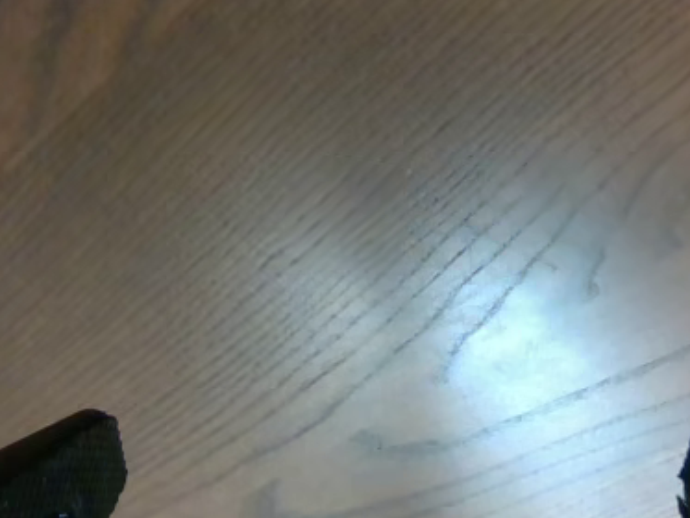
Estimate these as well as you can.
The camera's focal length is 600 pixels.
Report the depth value at the spot at (322, 147). I need it in cm.
21.8 cm.
Report the depth value at the spot at (274, 320). I need it in cm.
25.6 cm.
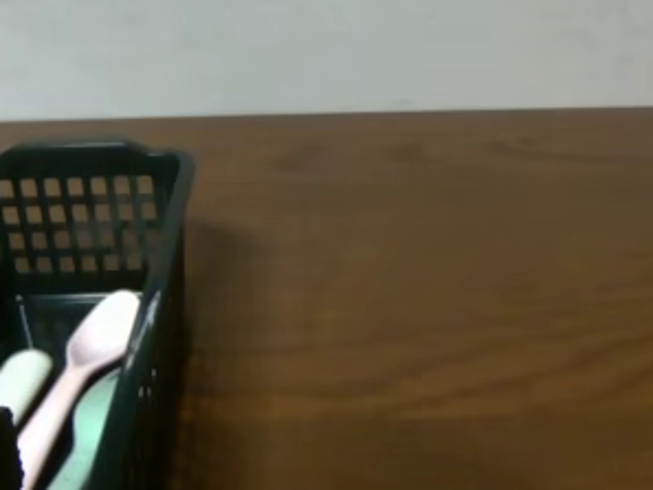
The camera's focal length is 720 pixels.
Report the depth value at the spot at (524, 273). I need it in cm.
41.5 cm.
Report the depth value at the spot at (440, 5). I need it in cm.
56.7 cm.
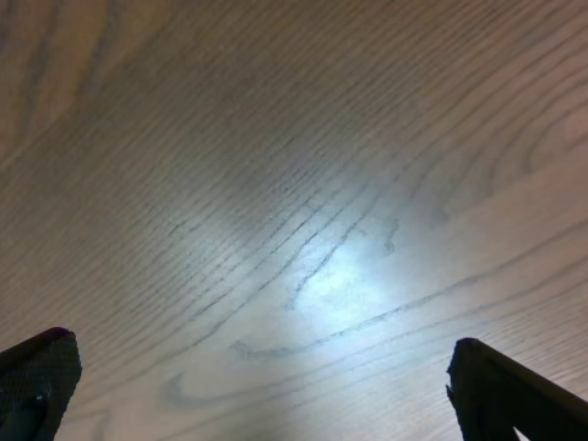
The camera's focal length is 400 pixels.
Report the depth value at the spot at (12, 161). I need it in cm.
20.7 cm.
Report the depth value at the spot at (278, 386). I need it in cm.
30.0 cm.
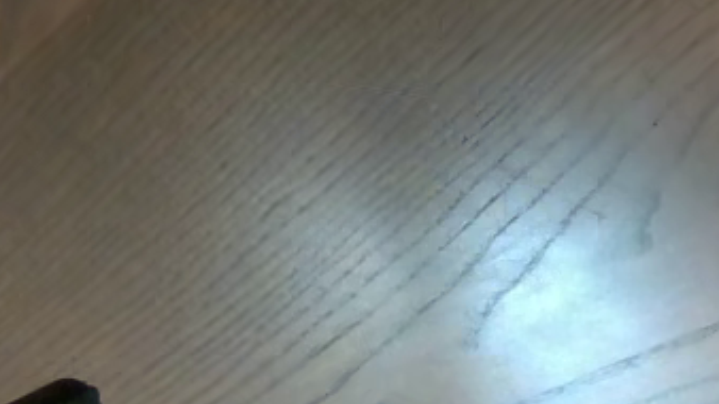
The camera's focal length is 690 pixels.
Report the depth value at the spot at (307, 109). I need it in cm.
22.4 cm.
Report the depth value at the spot at (707, 375). I need it in cm.
26.1 cm.
